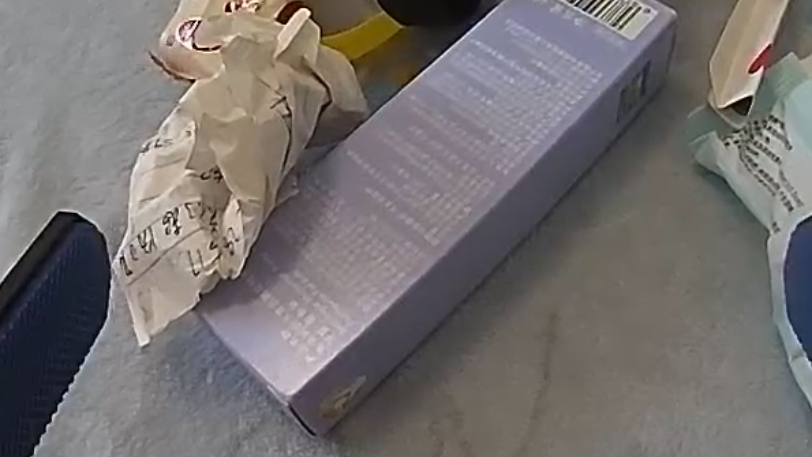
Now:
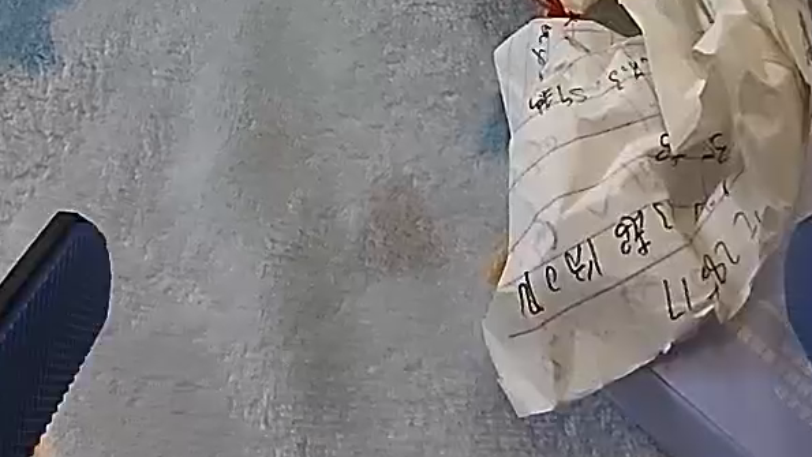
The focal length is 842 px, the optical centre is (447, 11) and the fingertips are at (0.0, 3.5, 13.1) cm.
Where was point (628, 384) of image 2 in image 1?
[190, 325]
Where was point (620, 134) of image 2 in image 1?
[182, 164]
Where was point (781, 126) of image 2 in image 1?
[236, 147]
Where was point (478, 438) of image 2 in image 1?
[146, 382]
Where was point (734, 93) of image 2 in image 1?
[201, 128]
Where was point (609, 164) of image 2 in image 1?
[171, 182]
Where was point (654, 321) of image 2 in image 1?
[186, 278]
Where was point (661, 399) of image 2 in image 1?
[217, 339]
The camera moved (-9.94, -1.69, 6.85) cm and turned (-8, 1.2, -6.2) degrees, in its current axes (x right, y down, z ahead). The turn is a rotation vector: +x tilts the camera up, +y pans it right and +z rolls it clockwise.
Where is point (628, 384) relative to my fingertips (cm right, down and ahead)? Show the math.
Match in image 1: (190, 325)
Lens distortion: too large to triangulate
Depth ≈ 13.0 cm
Right of the camera ≈ 3.1 cm
Down from the camera ≈ 6.3 cm
From the fingertips = (right, down, depth) − fingertips = (3.1, 6.3, 13.0) − (0.0, 3.5, 13.1) = (3.1, 2.8, -0.1) cm
Would the fingertips close on that exact spot? no
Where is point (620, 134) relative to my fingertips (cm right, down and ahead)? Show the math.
Match in image 1: (182, 164)
Lens distortion: small
Without the rotation = (182, 164) rotated by (8, -1.2, 6.2) degrees = (157, 16)
Parallax in x = 157 − 620 = -463 px
Pixels from centre = 157 − 447 = -290 px
Depth = (focal length × move right − pixels from centre × move ahead) / parallax = (842 × (-9.94) − (-290) × 6.85) / (-463) = (-8369.48 − (-1986.5)) / (-463) = -6382.98 / (-463) = 13.8 cm
Right of the camera = (x − centre x) × depth / focal length = (620 − 447) × 13.8 / 842 = 2.8 cm
Down from the camera = (y − centre y) × depth / focal length = (134 − 11) × 13.8 / 842 = 2.0 cm
From the fingertips = (right, down, depth) − fingertips = (2.8, 2.0, 13.8) − (0.0, 3.5, 13.1) = (2.8, -1.5, 0.7) cm
Would the fingertips close on that exact spot? maybe
